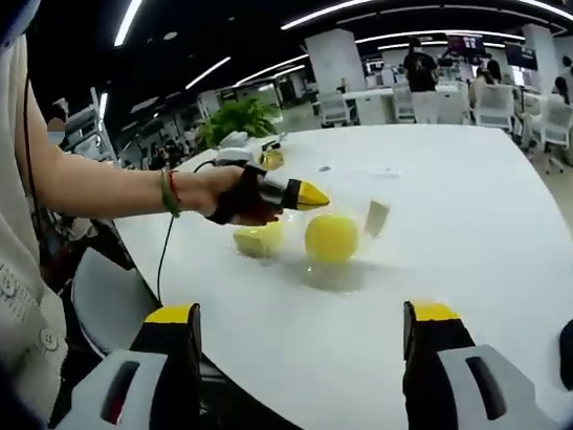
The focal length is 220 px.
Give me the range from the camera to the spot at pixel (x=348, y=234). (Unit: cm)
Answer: 31.0 cm.
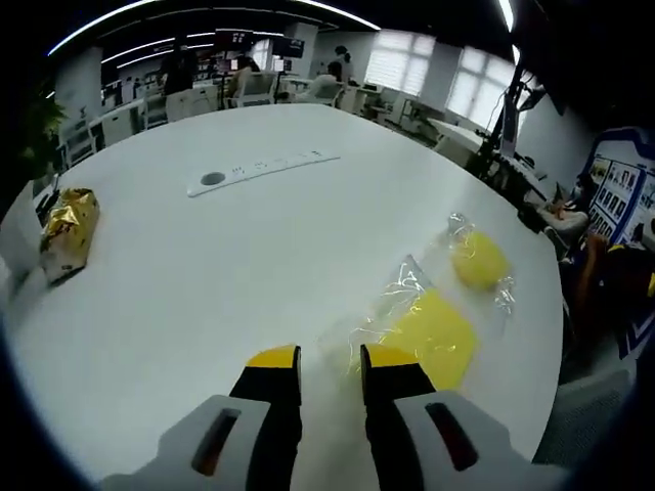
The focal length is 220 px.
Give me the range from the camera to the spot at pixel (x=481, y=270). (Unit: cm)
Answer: 21.4 cm.
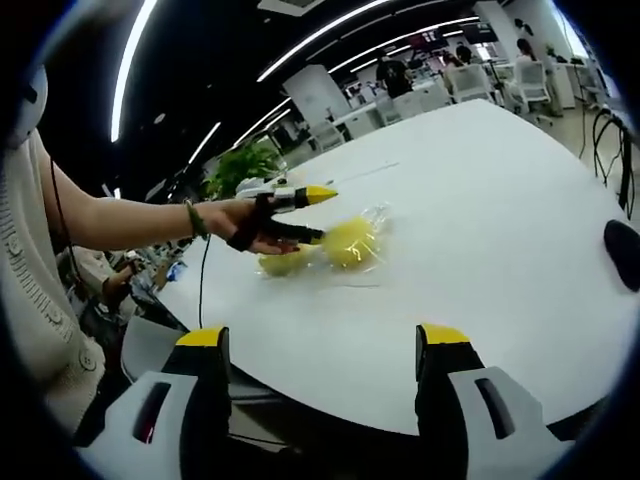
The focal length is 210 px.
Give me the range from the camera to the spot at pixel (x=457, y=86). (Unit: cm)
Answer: 160.4 cm.
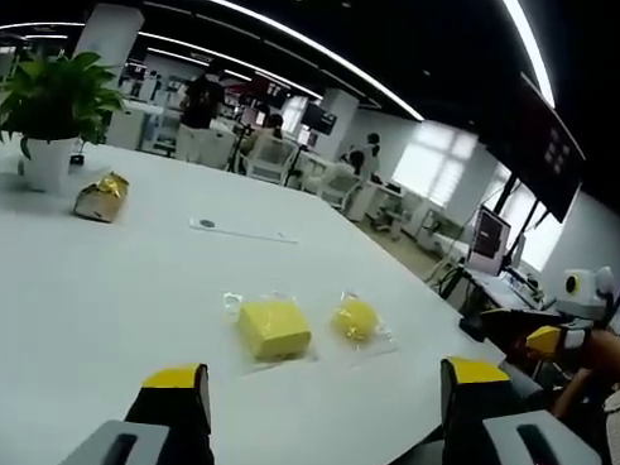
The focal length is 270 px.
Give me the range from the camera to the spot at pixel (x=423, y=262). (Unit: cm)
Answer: 416.1 cm.
